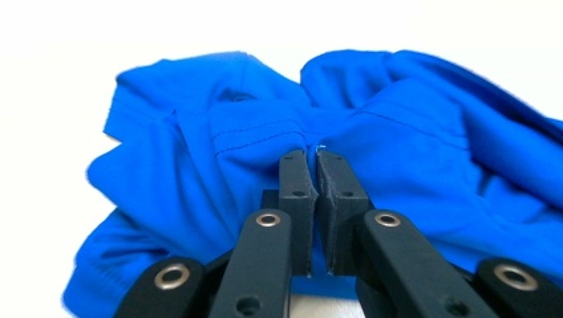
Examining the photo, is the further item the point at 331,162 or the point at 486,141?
the point at 486,141

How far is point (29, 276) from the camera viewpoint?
0.418 feet

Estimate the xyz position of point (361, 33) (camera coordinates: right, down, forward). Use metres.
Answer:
(0.059, -0.094, 0.213)

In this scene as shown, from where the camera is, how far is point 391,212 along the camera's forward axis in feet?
0.246

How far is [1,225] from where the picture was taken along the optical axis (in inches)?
5.45

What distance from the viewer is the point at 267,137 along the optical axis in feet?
0.458

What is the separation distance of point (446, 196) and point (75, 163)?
19.0 centimetres

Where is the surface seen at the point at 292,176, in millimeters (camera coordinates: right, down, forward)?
(3, 5, 92)

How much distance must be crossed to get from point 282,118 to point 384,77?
75 mm

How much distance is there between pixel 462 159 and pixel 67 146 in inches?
8.80

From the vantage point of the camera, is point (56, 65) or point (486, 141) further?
point (56, 65)

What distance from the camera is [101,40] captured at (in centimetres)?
20.6

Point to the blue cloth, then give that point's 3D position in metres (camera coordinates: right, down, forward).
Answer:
(372, 133), at (0.046, -0.013, 0.146)

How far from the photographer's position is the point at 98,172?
13.3 centimetres

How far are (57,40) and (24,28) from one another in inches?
1.22

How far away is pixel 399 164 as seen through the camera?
137mm

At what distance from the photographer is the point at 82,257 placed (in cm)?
10.8

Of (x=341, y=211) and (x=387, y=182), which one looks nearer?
(x=341, y=211)
